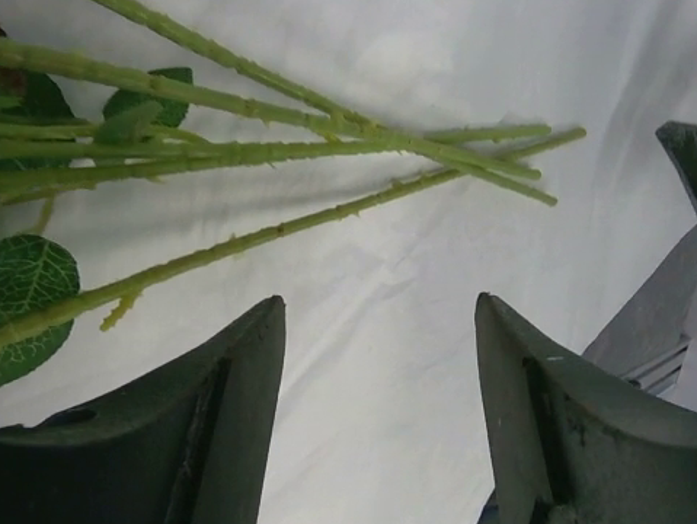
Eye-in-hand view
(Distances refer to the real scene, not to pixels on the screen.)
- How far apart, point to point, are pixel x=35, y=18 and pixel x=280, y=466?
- 196 mm
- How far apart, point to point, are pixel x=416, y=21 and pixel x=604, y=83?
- 193 mm
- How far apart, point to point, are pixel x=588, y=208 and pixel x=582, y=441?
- 364 mm
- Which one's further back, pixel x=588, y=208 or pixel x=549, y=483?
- Pixel x=588, y=208
